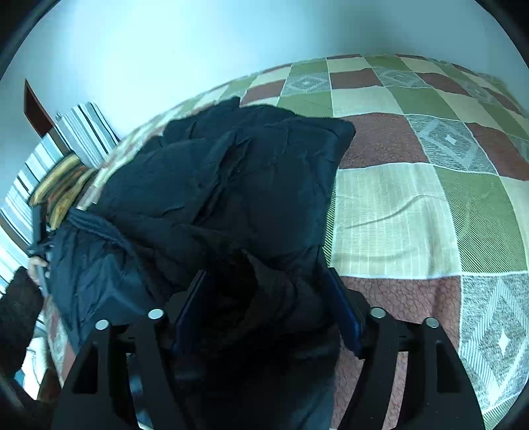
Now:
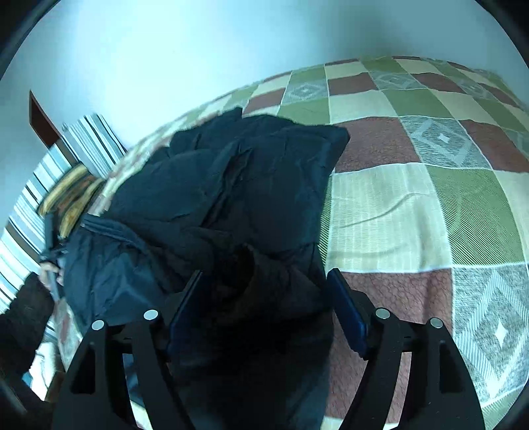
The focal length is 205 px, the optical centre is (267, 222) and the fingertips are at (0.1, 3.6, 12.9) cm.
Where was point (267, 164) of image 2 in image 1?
[267, 157]
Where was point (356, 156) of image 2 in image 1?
[362, 153]
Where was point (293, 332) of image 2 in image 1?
[297, 344]
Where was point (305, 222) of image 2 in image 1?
[309, 221]
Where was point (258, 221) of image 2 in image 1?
[257, 218]
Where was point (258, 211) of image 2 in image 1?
[257, 207]
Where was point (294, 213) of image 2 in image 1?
[297, 211]
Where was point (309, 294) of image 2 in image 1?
[314, 304]
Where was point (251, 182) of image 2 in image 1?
[250, 175]
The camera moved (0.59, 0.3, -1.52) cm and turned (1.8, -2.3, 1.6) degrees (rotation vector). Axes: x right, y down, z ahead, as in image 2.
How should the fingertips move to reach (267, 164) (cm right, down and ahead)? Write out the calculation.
In image 1: (267, 157)
Lens distortion: small
With the camera's turn undone = (267, 157) rotated by (-1.8, 2.3, -1.6) degrees = (273, 164)
Parallax in x = 273 - 267 = 6 px, too small to triangulate
Depth by eye ≈ 19.4 cm
Right of the camera = (x - centre x) * depth / focal length = (267 - 267) * 19.4 / 205 = 0.0 cm
Down from the camera = (y - centre y) * depth / focal length = (164 - 222) * 19.4 / 205 = -5.5 cm
Offset = (right, down, depth) - fingertips = (0.0, -5.5, 19.4) - (0.1, 3.6, 12.9) = (-0.1, -9.1, 6.5) cm
Between the fingers? no
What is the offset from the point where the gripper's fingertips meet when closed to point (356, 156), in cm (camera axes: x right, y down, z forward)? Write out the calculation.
In image 1: (362, 153)
Lens distortion: too large to triangulate
Depth by eye ≈ 19.5 cm
Right of the camera ≈ 9.5 cm
Down from the camera ≈ -6.9 cm
Offset = (right, down, depth) - fingertips = (9.5, -6.9, 19.5) - (0.1, 3.6, 12.9) = (9.4, -10.5, 6.6) cm
Between the fingers? no
